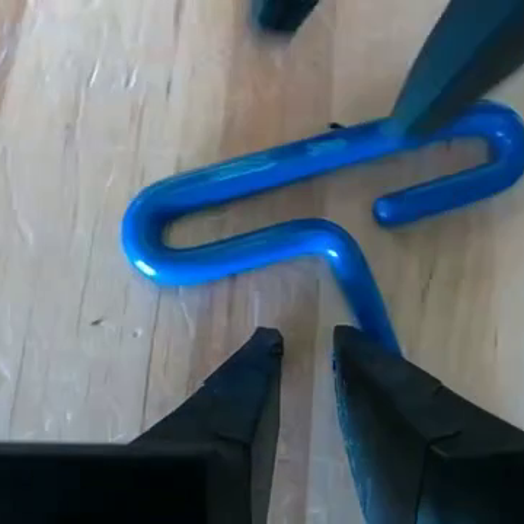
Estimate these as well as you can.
Aligning with the blue hex key seen at [307, 239]. Lateral correction? Vertical correction? Reply in plain English.

0.1 cm to the left and 2.3 cm up.

Depth to the blue hex key seen at [307, 239], please. Reply in plain English.

11.3 cm, roughly.

